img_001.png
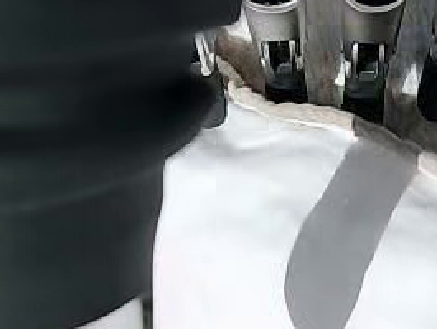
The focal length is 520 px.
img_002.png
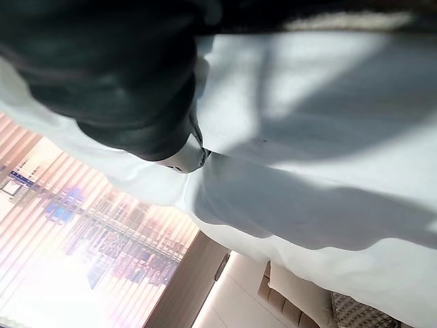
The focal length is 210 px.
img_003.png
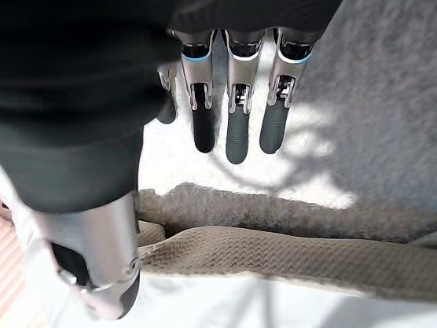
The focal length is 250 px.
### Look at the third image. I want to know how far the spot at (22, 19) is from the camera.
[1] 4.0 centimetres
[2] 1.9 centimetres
[1] 4.0 centimetres

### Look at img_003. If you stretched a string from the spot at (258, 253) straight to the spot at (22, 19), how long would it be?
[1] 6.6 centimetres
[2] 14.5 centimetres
[2] 14.5 centimetres

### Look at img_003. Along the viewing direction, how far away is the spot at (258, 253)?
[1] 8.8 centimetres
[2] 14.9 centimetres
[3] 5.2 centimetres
[2] 14.9 centimetres

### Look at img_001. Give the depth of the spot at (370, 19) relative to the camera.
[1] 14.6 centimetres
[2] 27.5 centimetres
[1] 14.6 centimetres

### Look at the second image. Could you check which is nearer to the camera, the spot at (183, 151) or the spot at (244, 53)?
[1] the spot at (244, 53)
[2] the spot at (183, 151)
[1] the spot at (244, 53)

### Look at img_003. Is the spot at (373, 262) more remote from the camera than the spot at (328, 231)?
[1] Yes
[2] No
[2] No

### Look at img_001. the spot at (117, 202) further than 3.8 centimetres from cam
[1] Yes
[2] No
[1] Yes

